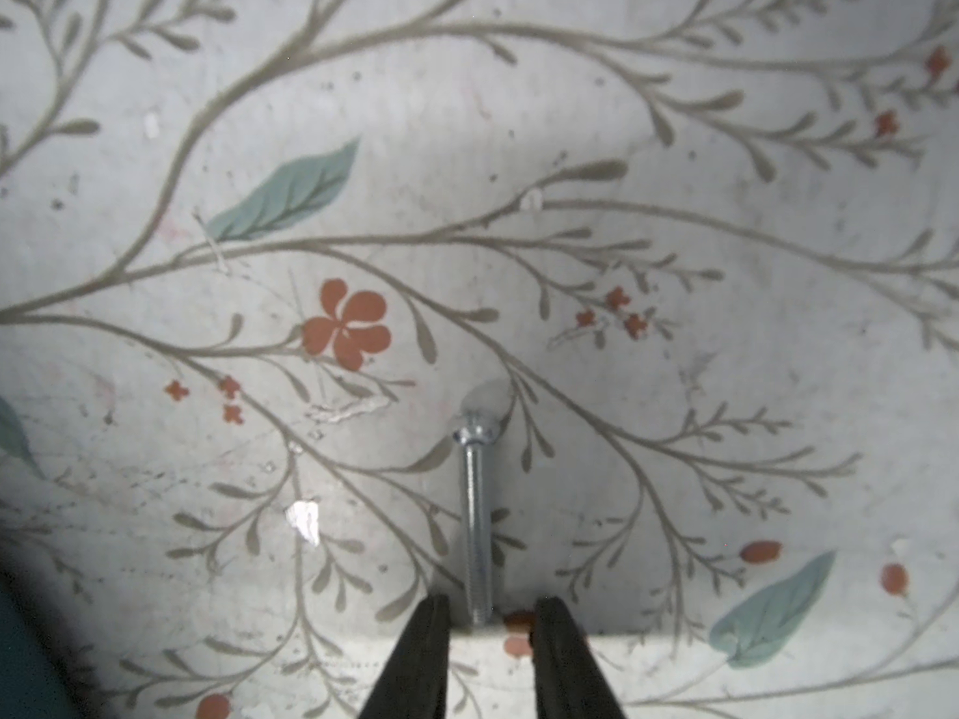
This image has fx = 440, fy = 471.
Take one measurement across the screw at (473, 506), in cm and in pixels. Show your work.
True size: about 4.5 cm
Edges: (469, 619), (478, 411)
Size in the image = sqrt((478 - 469)^2 + (619 - 411)^2) = 208 px
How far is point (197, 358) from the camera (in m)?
0.082
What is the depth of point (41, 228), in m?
0.076
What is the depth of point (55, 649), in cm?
9.9
